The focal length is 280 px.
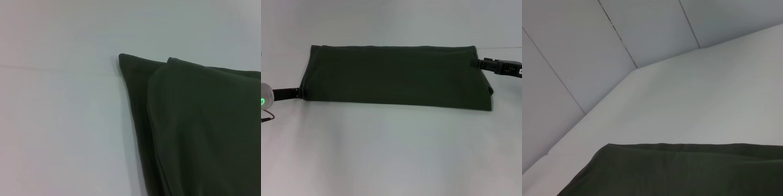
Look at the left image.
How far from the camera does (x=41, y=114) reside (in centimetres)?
24.9

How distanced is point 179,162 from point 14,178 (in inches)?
5.20

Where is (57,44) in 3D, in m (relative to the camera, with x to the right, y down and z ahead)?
(-0.082, -0.060, 0.320)

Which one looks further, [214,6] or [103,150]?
[214,6]

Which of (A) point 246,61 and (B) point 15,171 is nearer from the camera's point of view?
(B) point 15,171

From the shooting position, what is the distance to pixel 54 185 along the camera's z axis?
0.210 metres

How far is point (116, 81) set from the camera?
301 mm

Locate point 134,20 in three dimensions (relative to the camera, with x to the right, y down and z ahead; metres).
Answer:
(0.005, -0.109, 0.397)

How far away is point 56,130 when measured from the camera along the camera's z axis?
0.788 feet

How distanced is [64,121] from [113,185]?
7.1cm

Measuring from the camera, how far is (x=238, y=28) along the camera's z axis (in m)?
0.457

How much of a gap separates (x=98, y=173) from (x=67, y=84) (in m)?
0.099

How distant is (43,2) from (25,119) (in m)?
0.196

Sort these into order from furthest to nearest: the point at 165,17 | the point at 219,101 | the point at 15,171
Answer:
the point at 165,17 > the point at 219,101 > the point at 15,171

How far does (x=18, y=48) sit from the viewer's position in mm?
301

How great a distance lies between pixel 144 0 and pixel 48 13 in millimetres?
160

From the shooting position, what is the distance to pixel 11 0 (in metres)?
0.358

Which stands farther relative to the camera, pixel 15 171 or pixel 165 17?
pixel 165 17

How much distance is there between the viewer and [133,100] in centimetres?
28.7

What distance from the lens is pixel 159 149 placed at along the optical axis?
250mm

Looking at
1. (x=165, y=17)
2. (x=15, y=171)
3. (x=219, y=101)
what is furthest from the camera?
(x=165, y=17)

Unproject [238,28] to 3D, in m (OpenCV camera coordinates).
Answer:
(0.174, -0.113, 0.460)

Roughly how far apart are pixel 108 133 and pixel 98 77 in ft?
0.235
